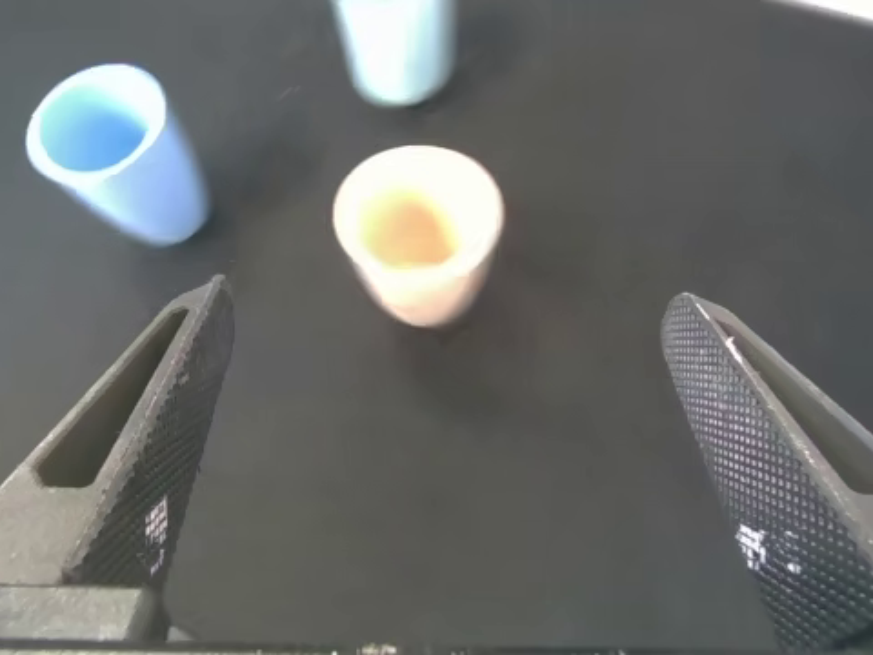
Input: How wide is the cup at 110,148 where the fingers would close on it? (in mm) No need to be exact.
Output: 79 mm
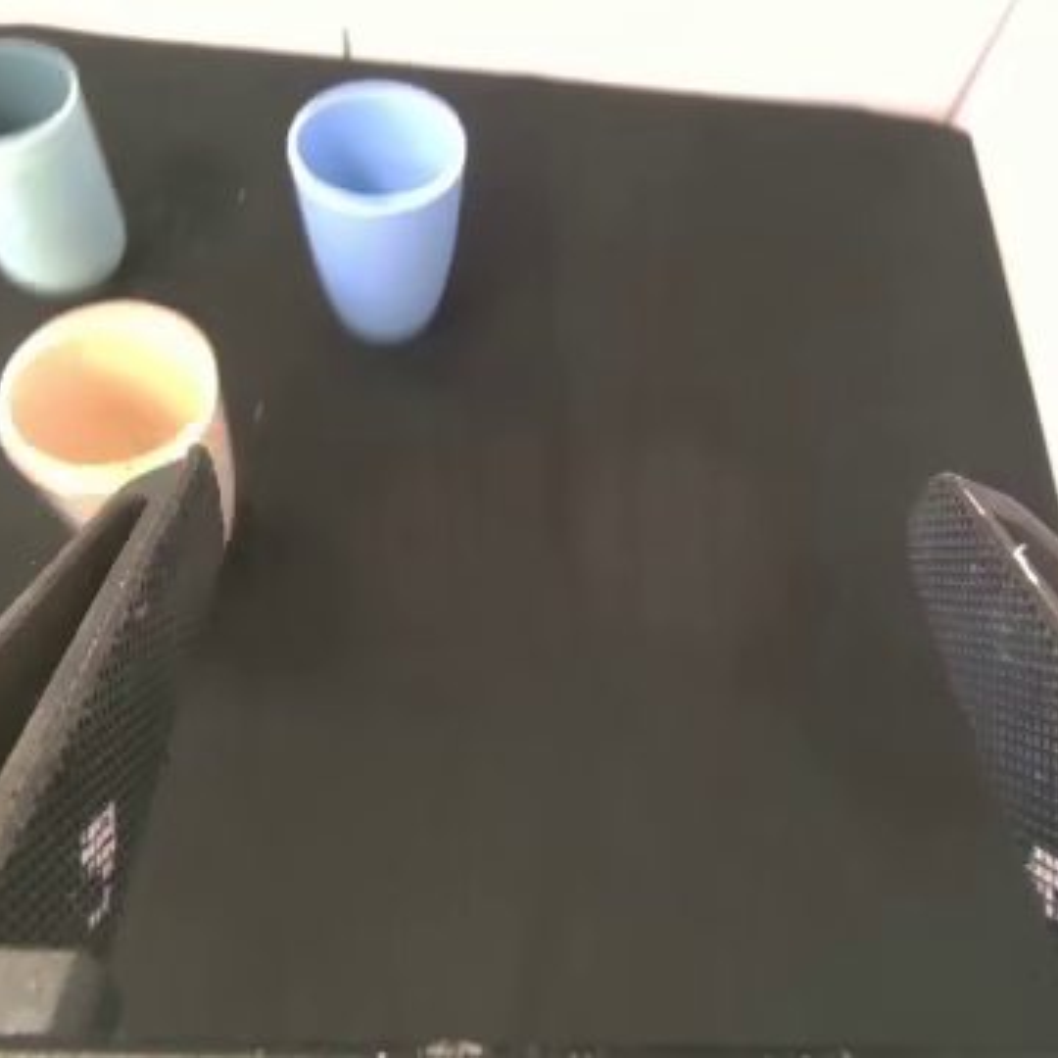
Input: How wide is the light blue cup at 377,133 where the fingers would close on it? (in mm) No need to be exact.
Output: 69 mm
